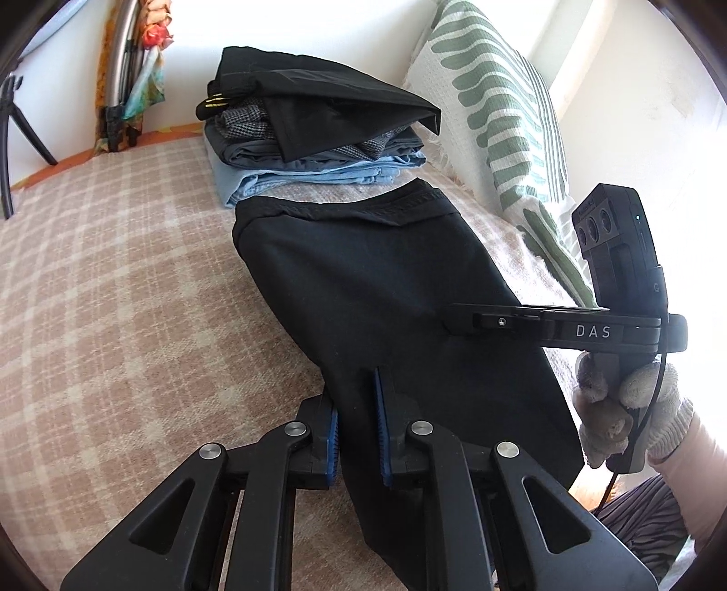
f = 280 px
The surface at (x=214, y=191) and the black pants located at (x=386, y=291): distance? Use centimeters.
The vector from the surface at (x=214, y=191) to the black pants located at (x=386, y=291) has a length of 19.9 cm.
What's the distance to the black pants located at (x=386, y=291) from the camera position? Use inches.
The black pants located at (x=386, y=291) lies at roughly 6.6 in from the camera.
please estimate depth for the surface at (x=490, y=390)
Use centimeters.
The surface at (x=490, y=390) is at a depth of 15.7 cm.
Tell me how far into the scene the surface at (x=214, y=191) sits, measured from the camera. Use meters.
The surface at (x=214, y=191) is at a depth of 0.232 m.
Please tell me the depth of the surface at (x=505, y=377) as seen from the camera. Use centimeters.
The surface at (x=505, y=377) is at a depth of 16.2 cm.
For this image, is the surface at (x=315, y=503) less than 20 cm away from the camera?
yes
